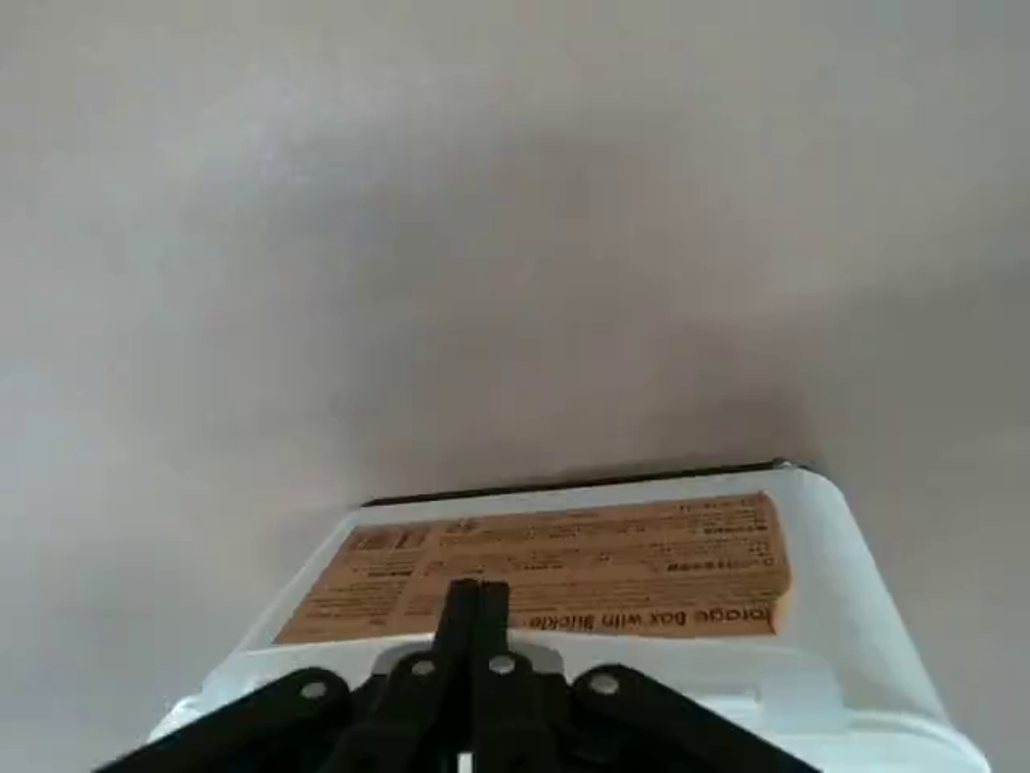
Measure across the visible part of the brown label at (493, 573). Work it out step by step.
Actual size ≈ 15.2 cm
Endpoints: (315, 581), (788, 562)
Size in the image = √((788 - 315)² + (581 - 562)²) = 473 px
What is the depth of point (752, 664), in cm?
13.7
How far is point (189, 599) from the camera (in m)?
0.327
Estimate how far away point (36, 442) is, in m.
0.295
